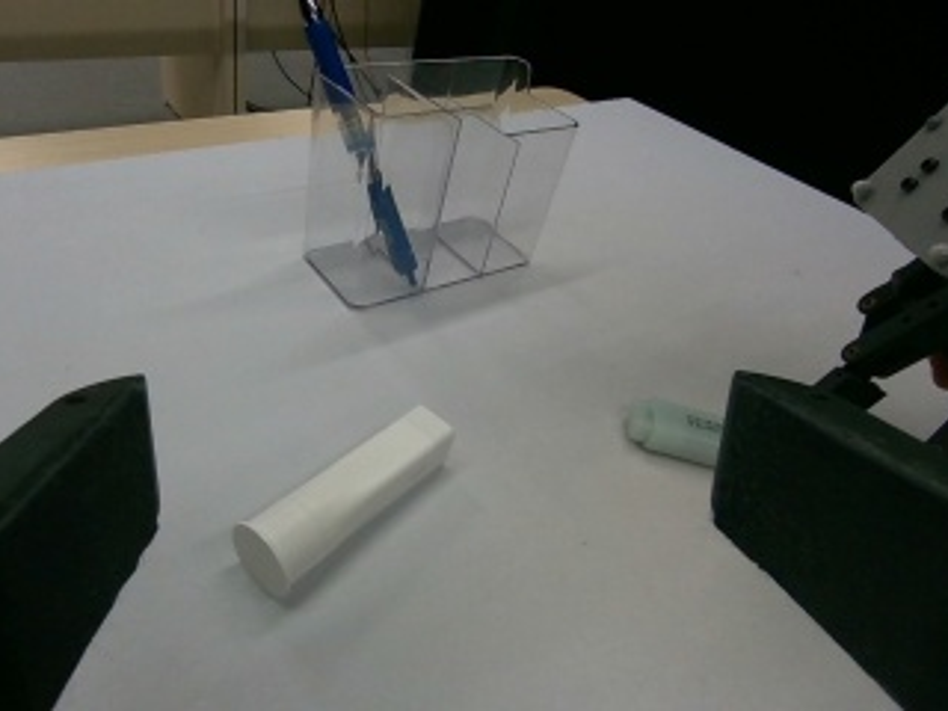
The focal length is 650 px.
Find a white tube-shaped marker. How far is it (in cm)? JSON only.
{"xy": [294, 531], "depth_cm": 20.1}
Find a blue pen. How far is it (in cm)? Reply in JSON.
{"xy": [321, 39], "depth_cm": 28.5}
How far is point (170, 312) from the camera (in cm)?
30.7
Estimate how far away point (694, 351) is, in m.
0.345
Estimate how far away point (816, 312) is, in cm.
39.4
